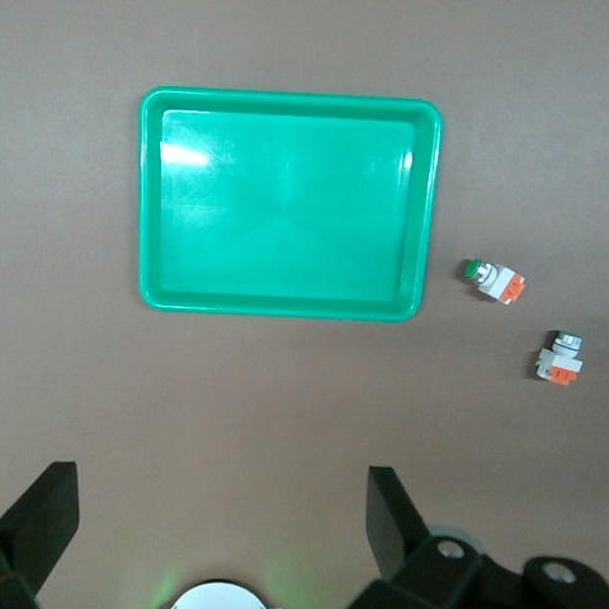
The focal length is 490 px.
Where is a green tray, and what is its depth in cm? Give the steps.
Location: (288, 202)
Edges: (139, 197), (431, 212)
Size in the image = sqrt((431 - 139)^2 + (212 - 197)^2) = 292 px
Physical size ≈ 33.5 cm
Distance from the camera = focal length * physical size / size in the image = 490 * 33.5 / 292 = 56.2 cm
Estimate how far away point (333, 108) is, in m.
0.55
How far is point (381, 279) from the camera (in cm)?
60.7
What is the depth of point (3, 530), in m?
0.12
